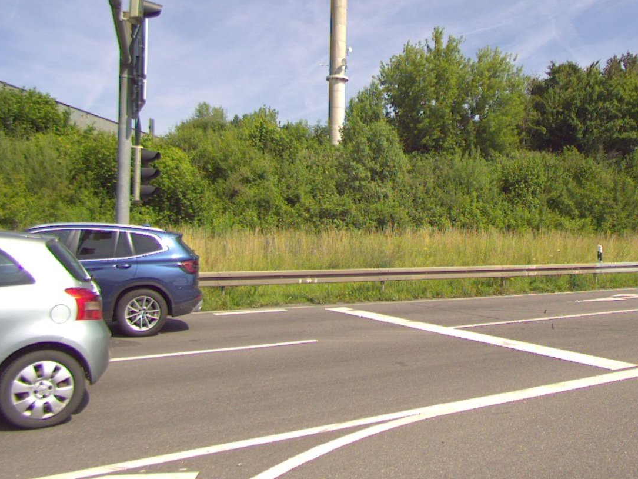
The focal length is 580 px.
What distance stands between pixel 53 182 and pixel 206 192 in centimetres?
697

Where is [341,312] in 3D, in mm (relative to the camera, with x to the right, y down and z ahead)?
(454, 1357, 11367)

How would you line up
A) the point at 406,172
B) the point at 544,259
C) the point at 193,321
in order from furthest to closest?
the point at 406,172, the point at 544,259, the point at 193,321

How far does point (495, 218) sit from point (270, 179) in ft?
47.3

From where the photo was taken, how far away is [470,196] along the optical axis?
36.5 metres

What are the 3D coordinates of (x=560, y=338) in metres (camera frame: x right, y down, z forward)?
(3.59, 1.41, 8.35)

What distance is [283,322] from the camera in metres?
10.00

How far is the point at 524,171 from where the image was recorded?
37.7m

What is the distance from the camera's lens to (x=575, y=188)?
39.0m

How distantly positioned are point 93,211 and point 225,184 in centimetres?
702

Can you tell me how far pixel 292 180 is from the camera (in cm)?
3218

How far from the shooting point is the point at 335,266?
17137 mm

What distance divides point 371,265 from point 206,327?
8.95 m

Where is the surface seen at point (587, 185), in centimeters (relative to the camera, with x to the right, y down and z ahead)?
(1863, -356, 3860)

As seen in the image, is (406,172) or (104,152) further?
(406,172)

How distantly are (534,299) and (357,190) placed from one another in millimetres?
20381

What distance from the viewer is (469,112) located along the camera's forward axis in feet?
141

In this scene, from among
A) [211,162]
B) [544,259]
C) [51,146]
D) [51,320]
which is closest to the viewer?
[51,320]

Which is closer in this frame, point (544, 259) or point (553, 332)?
point (553, 332)

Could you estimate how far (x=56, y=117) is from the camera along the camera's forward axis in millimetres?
30229

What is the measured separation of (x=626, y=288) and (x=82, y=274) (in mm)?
15458

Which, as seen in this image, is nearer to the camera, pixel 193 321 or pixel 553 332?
pixel 553 332

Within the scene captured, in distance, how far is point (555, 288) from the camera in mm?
16499
